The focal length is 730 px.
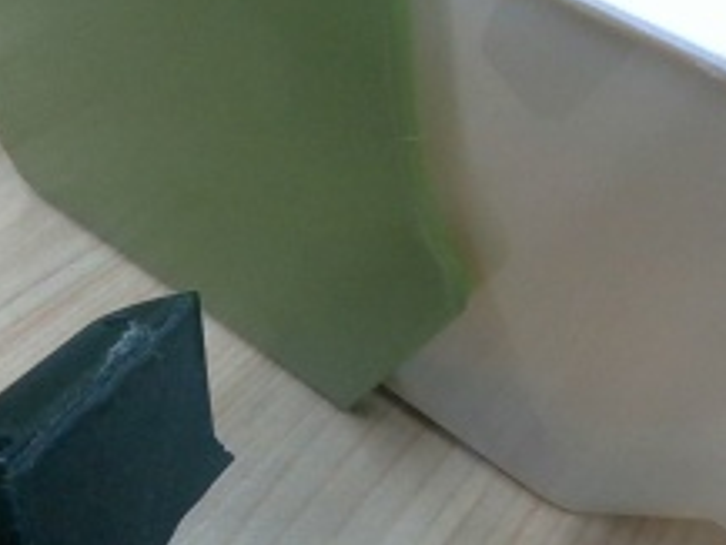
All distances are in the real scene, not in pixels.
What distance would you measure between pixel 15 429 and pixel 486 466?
11.0cm

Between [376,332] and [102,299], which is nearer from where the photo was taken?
[376,332]

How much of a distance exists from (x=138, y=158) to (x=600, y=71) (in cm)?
10.6

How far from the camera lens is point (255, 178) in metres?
0.121

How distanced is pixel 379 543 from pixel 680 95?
0.116 meters

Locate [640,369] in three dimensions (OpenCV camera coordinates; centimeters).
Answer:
(3.5, 1.2, 8.7)

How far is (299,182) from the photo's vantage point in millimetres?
112

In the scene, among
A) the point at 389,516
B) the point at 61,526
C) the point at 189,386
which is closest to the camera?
the point at 61,526

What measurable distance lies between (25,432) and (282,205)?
2.41 inches

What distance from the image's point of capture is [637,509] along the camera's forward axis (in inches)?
4.59

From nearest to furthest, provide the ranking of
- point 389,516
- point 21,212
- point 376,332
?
point 376,332 → point 389,516 → point 21,212

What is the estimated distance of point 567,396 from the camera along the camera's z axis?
102 mm

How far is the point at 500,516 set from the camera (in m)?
0.150

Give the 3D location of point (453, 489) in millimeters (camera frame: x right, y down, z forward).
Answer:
(20, 47, 154)

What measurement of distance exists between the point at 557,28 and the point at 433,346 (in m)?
0.079

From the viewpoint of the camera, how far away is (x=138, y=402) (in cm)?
8.2

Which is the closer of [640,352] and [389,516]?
[640,352]

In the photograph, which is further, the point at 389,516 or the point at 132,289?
the point at 132,289

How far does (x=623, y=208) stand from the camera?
0.072 meters

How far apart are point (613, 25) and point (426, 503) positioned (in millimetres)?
117

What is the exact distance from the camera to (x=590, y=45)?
63 mm

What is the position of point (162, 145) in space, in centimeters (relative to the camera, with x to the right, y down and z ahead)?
(-3.5, -2.2, 13.6)

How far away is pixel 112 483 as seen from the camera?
0.078 meters
